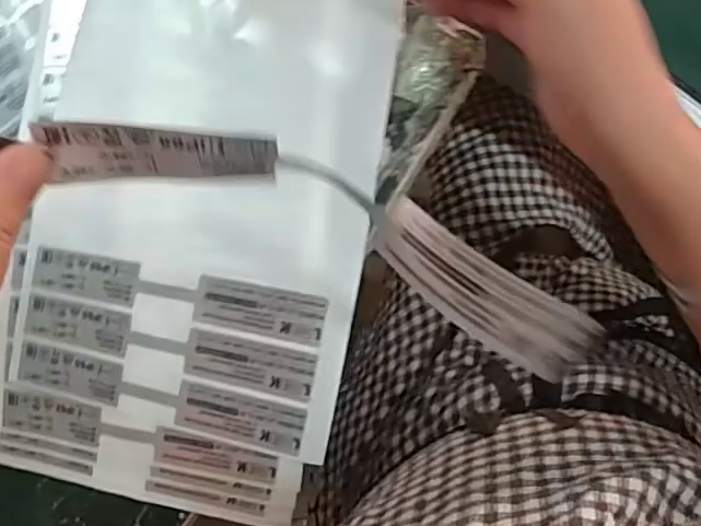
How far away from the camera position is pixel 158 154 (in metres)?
0.18

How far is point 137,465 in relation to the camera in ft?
1.12

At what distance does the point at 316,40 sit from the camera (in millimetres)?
339

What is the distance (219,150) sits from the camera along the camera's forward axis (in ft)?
0.58

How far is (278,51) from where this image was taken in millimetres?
342

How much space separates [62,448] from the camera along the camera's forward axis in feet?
1.15

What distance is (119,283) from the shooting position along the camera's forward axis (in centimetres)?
34.9

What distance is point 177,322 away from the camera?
0.34 m

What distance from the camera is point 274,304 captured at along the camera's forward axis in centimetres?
33.2

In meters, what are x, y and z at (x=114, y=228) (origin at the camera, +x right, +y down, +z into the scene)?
(-0.128, -0.021, 0.353)
